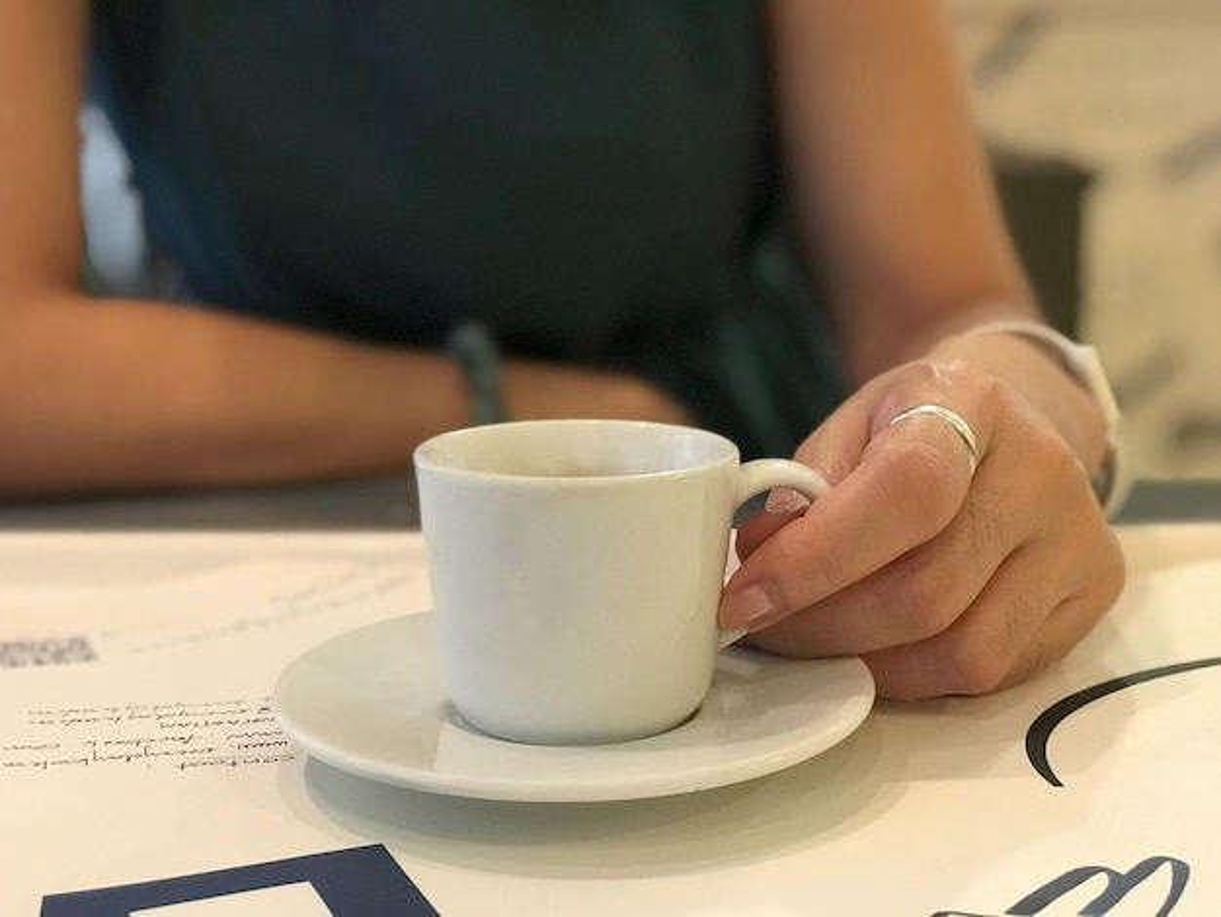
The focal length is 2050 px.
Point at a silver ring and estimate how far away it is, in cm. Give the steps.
Location: (946, 418)
Opposite edges: (907, 408), (978, 447)
Span in the image = sqrt((978 - 907)^2 + (447 - 408)^2) = 81 px
Actual span ≈ 1.8 cm
Distance = focal length * actual span / span in the image = 2050 * 1.8 / 81 = 45.6 cm
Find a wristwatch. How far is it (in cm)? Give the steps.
Location: (1091, 383)
Opposite edges: (1036, 322), (1130, 488)
Span in the image = sqrt((1130 - 1036)^2 + (488 - 322)^2) = 191 px
Actual span ≈ 5.5 cm
Distance = focal length * actual span / span in the image = 2050 * 5.5 / 191 = 59.0 cm
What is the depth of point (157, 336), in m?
0.674
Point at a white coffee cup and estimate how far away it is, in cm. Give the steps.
Location: (584, 572)
Opposite edges: (451, 701), (716, 436)
Span in the image = sqrt((716 - 451)^2 + (701 - 436)^2) = 375 px
Actual span ≈ 7.6 cm
Distance = focal length * actual span / span in the image = 2050 * 7.6 / 375 = 41.5 cm
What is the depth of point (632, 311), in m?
0.797
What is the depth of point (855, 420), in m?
0.482
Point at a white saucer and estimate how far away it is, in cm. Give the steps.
Location: (447, 756)
Opposite edges: (277, 715), (857, 726)
Span in the image = sqrt((857 - 277)^2 + (726 - 715)^2) = 580 px
Actual span ≈ 11.8 cm
Distance = focal length * actual span / span in the image = 2050 * 11.8 / 580 = 41.7 cm
